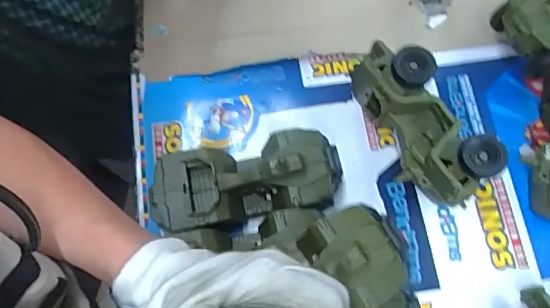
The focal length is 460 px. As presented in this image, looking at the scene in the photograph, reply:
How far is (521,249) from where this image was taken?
19.17 inches

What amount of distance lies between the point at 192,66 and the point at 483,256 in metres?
0.41

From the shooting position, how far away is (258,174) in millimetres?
447

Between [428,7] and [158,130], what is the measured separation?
1.209 ft

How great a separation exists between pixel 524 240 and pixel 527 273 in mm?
34

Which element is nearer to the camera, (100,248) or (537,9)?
(100,248)

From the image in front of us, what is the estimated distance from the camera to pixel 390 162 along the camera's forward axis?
0.52 m

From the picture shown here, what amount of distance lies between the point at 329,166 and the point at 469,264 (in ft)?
0.60

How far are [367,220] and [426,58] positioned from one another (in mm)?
193

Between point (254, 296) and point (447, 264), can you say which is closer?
point (254, 296)

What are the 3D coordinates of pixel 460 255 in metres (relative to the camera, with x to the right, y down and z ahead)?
(0.195, 0.107, 0.485)

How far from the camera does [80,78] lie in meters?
0.63

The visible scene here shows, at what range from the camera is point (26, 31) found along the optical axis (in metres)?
0.52

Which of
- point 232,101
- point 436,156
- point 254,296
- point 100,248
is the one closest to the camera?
point 254,296

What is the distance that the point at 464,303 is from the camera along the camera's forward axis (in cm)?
46.8

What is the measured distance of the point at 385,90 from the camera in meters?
0.46

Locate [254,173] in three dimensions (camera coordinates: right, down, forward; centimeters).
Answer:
(-2.0, 1.9, 44.7)

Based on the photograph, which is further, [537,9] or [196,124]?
[196,124]

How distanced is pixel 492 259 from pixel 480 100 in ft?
0.60

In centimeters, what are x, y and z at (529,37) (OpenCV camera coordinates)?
(24.4, -11.2, 44.2)

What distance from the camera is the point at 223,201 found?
453 mm

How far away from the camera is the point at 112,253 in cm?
29.2

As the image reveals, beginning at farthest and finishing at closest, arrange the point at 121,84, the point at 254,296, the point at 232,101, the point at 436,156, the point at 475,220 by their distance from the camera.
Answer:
the point at 121,84 → the point at 232,101 → the point at 475,220 → the point at 436,156 → the point at 254,296
